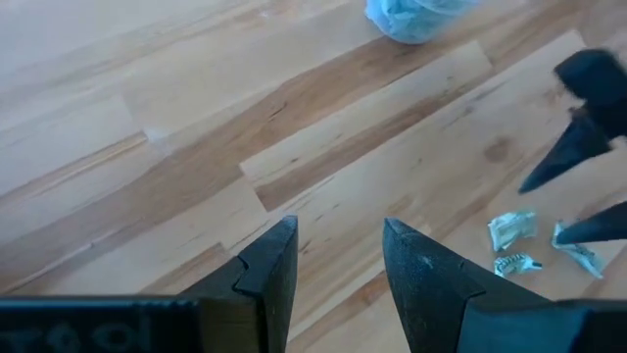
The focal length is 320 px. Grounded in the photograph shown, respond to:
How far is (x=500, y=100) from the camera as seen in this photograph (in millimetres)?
324

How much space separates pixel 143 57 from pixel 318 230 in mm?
191

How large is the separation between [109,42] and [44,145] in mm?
89

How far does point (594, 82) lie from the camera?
0.21m

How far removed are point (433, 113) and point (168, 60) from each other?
0.773 ft

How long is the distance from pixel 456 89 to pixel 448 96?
1.3 centimetres

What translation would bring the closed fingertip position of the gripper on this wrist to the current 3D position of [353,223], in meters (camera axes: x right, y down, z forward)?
(0.020, 0.016, 0.149)

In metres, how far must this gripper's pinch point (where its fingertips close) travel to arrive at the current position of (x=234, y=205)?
0.15

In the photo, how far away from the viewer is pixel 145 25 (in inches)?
9.78

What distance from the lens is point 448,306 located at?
0.211ft

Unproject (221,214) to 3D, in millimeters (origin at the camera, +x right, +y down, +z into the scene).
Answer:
(-69, 26, 235)

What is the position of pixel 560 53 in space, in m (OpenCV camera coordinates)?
(0.282, -0.145, 0.361)

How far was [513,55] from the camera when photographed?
1.121 ft

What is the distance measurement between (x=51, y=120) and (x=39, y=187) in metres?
0.05

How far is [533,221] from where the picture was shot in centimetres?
30.2

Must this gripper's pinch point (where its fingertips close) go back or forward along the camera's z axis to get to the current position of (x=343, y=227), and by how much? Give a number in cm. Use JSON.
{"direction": "forward", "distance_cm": 14.6}

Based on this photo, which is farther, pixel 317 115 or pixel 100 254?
pixel 317 115

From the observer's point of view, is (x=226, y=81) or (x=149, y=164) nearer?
(x=149, y=164)

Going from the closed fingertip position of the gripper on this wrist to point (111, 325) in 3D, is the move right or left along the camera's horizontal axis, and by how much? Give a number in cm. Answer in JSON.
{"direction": "left", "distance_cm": 3.3}

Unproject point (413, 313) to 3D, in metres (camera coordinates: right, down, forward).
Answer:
(0.025, 0.034, 0.081)

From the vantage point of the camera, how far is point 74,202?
0.21 metres

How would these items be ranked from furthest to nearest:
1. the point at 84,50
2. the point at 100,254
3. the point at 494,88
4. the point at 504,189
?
the point at 494,88
the point at 504,189
the point at 84,50
the point at 100,254

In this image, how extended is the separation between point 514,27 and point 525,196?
19.2 cm

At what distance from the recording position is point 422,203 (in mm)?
278

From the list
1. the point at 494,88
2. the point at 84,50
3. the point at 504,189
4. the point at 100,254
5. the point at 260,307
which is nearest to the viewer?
the point at 260,307

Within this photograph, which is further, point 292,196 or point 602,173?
point 602,173

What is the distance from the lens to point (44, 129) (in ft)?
0.71
